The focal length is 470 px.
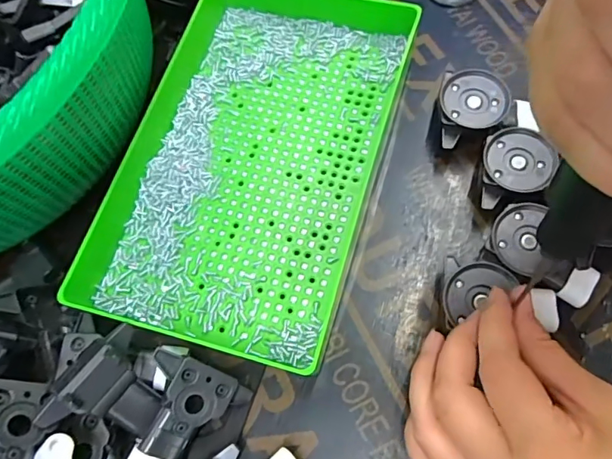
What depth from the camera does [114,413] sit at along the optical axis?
0.242m

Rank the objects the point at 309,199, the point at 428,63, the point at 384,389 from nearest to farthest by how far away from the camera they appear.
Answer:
the point at 384,389 < the point at 309,199 < the point at 428,63

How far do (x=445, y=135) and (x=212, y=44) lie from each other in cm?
17.8

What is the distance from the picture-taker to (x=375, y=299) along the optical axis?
28.0 centimetres

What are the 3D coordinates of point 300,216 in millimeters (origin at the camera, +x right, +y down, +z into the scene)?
(-2, -7, 294)

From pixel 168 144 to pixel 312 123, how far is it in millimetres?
95

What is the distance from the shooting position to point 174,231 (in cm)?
29.8

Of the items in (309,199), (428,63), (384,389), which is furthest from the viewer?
(428,63)

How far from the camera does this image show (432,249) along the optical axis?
287 mm

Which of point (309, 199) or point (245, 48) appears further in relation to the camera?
point (245, 48)

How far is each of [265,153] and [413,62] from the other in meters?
0.129

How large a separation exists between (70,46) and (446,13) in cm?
26.1

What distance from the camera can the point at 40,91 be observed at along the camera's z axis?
0.214 meters

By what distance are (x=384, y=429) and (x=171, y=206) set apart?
0.609 feet

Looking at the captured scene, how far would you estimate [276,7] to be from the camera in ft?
1.139

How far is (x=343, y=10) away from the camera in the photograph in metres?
0.330

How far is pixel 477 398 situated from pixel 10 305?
0.794 feet

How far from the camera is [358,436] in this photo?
25.3 centimetres

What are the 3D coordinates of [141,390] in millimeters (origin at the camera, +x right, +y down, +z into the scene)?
(-86, 86, 251)

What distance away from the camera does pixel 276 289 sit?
0.912 feet

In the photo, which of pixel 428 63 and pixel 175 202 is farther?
pixel 428 63

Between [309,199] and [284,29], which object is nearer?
[309,199]

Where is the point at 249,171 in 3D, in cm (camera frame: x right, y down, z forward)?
(-3.5, -3.7, 30.9)
